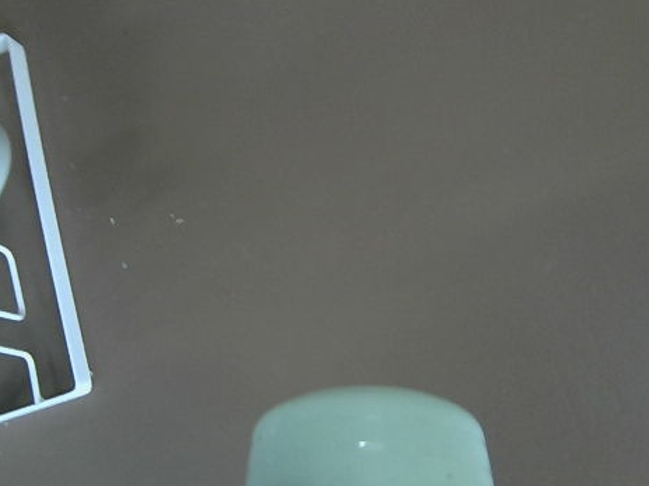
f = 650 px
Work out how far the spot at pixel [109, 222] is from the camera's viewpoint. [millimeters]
The distance from the camera to the spot at pixel [109, 222] is 383 millimeters.
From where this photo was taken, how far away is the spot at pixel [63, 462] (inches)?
The distance from the camera to the spot at pixel [63, 462] is 14.1 inches.
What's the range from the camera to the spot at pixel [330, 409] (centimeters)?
From the lens, the spot at pixel [330, 409] is about 12.6 centimeters away.
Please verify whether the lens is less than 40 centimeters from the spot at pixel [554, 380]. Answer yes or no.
Yes
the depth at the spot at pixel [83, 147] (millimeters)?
In camera coordinates, the spot at pixel [83, 147] has a depth of 396 millimeters.
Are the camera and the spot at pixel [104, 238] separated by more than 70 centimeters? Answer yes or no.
No
